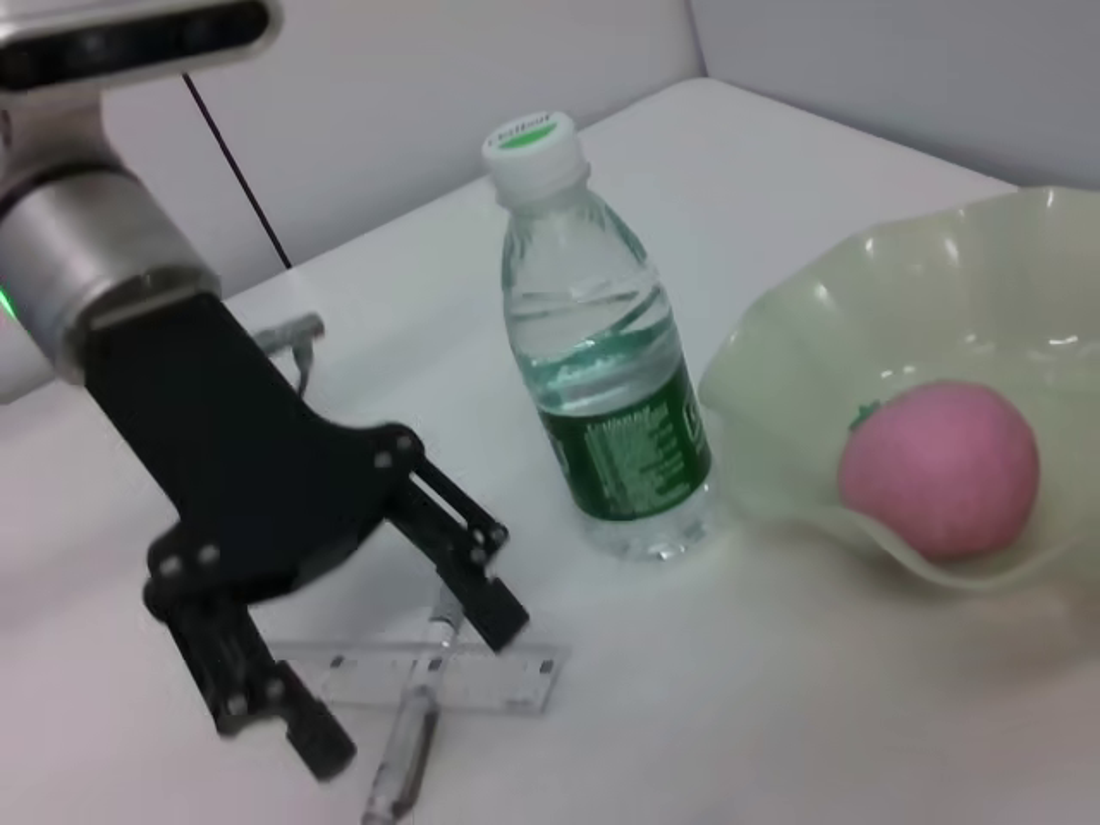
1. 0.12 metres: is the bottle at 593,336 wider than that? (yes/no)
no
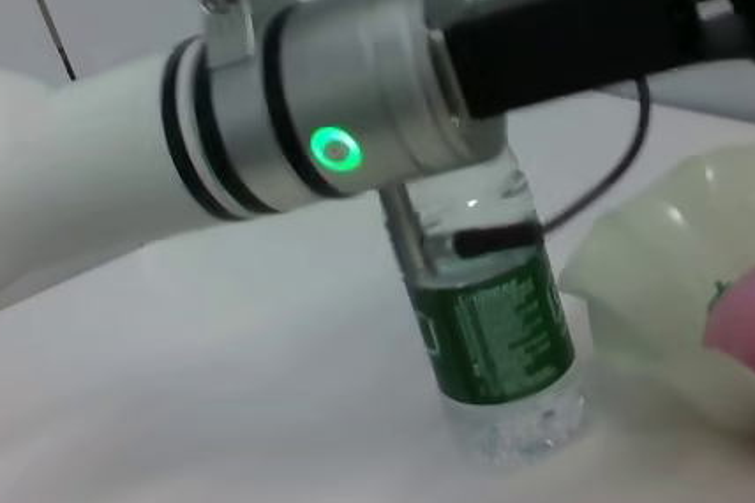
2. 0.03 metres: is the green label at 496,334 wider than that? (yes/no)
yes
